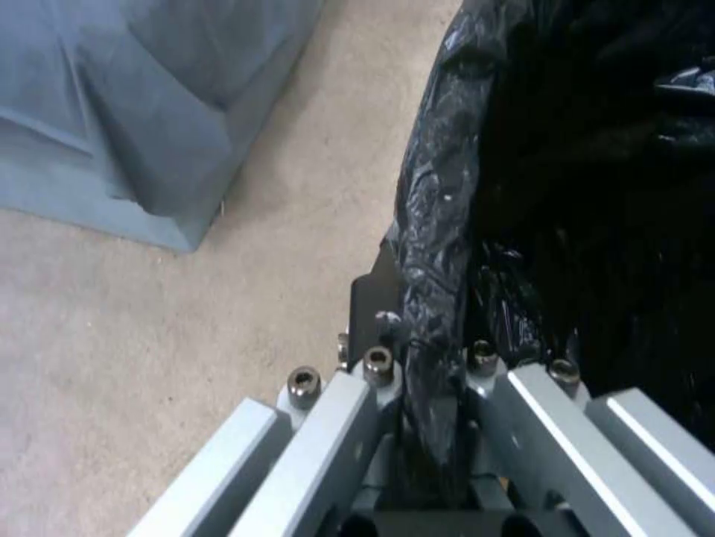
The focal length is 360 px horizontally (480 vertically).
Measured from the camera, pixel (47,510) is 434 mm away.
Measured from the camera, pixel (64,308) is 571 mm away.
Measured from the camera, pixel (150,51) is 386 mm away.
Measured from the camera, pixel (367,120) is 671 mm away.
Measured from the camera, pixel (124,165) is 412 mm away.
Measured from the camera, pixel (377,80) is 719 mm away.
